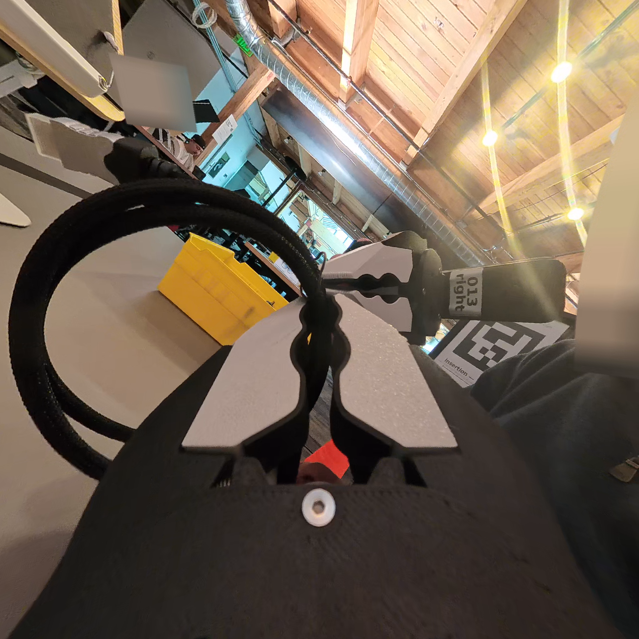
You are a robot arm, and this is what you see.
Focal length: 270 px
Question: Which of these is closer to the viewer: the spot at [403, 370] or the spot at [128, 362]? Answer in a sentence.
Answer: Pretty sure it's the spot at [403, 370].

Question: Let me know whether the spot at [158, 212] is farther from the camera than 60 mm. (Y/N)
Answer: Y

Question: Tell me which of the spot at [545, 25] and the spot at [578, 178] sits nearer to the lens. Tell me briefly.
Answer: The spot at [545, 25], it seems.

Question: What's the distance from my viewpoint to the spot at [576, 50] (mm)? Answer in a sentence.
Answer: The depth is 2041 mm.

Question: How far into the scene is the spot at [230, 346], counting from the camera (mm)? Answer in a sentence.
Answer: I'd estimate 93 mm.

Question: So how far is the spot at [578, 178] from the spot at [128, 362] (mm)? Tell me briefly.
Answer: 3930 mm

